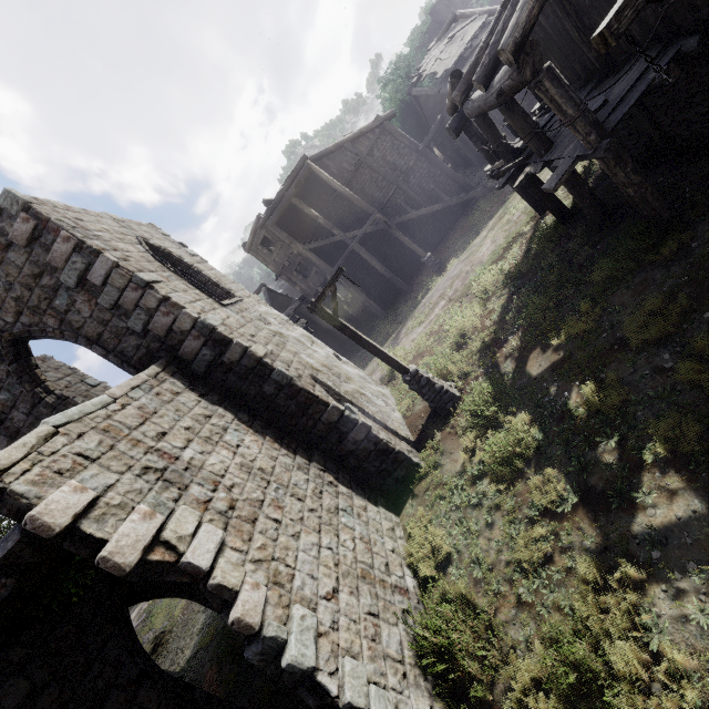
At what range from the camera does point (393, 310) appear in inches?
973

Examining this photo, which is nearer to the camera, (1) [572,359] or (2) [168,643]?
(1) [572,359]

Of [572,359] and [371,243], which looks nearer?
[572,359]

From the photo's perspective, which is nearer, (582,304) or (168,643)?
(582,304)

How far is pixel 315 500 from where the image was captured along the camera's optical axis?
7.41 metres

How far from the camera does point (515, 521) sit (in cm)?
656

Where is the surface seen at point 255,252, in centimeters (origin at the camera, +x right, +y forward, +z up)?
(-664, 2375, 687)

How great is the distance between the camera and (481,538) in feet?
22.6

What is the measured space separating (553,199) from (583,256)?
3082 mm

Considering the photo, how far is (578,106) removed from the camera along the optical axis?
676 cm

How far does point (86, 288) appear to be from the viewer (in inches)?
317

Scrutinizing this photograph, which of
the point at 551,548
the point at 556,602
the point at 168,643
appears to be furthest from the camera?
the point at 168,643

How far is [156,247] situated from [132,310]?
3.82 metres

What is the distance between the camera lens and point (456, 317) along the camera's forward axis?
13.4 m

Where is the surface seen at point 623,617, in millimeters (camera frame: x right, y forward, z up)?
(3310, 4367, -3241)

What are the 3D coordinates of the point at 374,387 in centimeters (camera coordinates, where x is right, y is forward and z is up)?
(80, 1376, -127)

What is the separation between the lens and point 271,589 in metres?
4.98

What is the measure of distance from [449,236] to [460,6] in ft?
106

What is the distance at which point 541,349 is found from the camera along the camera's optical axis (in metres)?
9.12

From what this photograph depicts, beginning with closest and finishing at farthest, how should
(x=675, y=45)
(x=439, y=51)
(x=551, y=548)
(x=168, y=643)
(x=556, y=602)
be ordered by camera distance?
(x=556, y=602), (x=551, y=548), (x=675, y=45), (x=168, y=643), (x=439, y=51)

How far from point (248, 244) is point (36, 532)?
22094 millimetres

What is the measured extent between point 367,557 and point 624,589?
408 centimetres

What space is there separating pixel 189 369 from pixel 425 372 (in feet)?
21.6
